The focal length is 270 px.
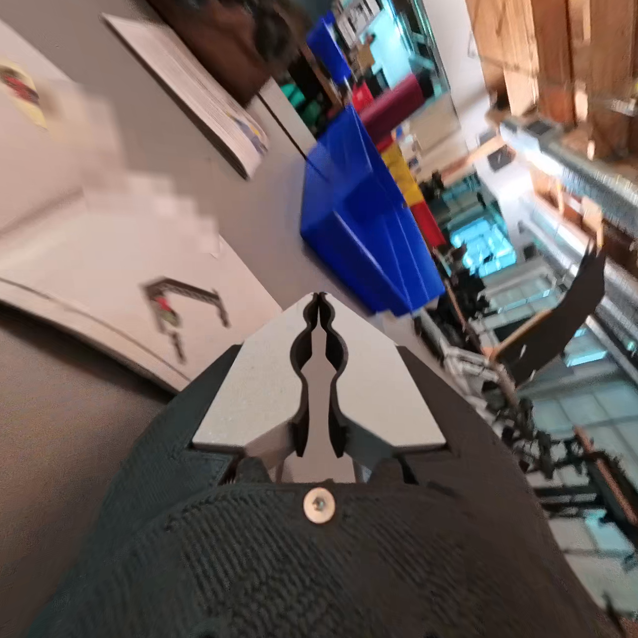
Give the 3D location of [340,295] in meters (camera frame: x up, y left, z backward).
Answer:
(0.030, -0.028, -0.339)

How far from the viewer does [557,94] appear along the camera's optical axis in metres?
4.33

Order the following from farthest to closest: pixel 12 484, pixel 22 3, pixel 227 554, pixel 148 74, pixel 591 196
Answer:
pixel 591 196, pixel 148 74, pixel 22 3, pixel 12 484, pixel 227 554

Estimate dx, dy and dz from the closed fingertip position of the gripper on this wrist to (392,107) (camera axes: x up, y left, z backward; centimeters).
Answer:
(34.5, -12.4, -30.2)

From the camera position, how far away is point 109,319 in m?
0.10

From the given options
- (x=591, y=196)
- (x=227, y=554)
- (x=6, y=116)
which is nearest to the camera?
(x=227, y=554)

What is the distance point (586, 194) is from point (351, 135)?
4.93 m

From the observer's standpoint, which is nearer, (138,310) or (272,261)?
(138,310)

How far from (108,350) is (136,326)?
1.4 centimetres

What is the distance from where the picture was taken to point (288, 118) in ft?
1.58

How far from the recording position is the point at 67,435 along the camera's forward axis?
0.09 m

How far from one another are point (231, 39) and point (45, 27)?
0.18m

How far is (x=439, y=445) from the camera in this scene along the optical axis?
64 millimetres

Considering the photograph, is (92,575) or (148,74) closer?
(92,575)

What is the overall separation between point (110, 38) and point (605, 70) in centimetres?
546.3

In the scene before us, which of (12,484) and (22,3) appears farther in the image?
(22,3)

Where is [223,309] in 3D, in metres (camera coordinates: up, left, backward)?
(0.006, 0.057, -0.159)

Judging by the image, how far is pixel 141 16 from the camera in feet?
0.77

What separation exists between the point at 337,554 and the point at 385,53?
23.110 ft

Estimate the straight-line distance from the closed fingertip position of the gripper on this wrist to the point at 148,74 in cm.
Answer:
22.5

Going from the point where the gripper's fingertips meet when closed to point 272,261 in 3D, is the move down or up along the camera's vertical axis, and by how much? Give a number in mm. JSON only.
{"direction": "up", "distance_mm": 37}

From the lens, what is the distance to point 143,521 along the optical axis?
5.1cm

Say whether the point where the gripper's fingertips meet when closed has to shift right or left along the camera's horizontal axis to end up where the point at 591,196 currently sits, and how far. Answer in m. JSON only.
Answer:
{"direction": "right", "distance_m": 3.516}

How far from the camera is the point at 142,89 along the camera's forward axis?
0.19 metres

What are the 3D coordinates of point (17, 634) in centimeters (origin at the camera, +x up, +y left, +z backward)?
(-8.1, 7.7, -6.9)

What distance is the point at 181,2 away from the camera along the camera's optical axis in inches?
9.88

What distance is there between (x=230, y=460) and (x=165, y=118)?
251 mm
